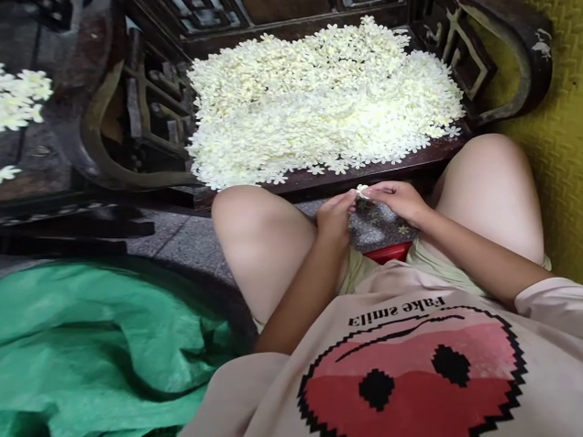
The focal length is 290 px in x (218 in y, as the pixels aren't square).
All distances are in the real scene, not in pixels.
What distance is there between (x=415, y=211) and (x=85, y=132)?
0.432 metres

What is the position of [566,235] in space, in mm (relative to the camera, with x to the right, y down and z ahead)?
(414, 44, 360)

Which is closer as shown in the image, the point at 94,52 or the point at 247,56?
the point at 94,52

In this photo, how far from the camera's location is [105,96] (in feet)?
1.467

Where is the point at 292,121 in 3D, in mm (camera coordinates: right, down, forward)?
(0, -221, 491)

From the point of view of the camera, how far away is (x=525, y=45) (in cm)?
25.4

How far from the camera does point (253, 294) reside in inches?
17.99

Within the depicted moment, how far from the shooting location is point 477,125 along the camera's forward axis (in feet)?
1.542

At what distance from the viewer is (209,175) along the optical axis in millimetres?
609

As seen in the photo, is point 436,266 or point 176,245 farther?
point 176,245

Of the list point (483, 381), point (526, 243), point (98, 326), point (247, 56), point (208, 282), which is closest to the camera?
point (483, 381)

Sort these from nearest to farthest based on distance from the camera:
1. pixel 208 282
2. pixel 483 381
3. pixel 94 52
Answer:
pixel 483 381
pixel 94 52
pixel 208 282

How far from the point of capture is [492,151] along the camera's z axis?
0.361 meters

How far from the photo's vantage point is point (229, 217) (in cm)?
46.6

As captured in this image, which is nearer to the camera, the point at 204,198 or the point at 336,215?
the point at 336,215

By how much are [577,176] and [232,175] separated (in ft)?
1.842

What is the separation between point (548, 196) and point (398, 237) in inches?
18.25

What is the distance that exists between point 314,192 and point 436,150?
48.6cm

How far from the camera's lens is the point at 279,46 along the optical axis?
60.4cm

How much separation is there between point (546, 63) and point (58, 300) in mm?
972

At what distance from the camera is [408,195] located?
0.406 metres

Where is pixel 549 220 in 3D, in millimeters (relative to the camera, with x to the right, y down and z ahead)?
(429, 14, 399)

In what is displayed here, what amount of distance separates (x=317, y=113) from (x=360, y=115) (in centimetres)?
7.9
